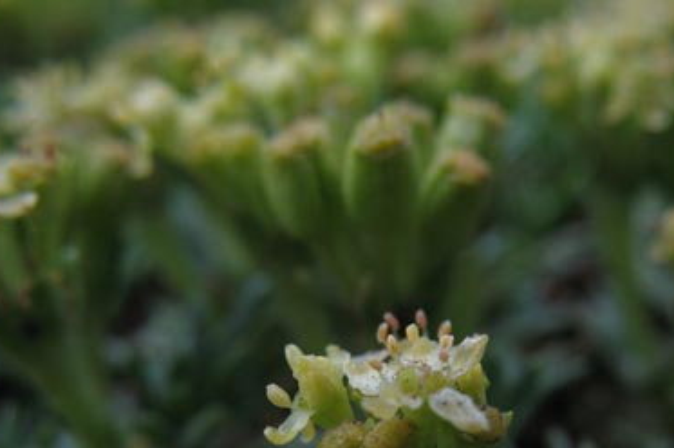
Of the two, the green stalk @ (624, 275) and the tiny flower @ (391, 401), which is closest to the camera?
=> the tiny flower
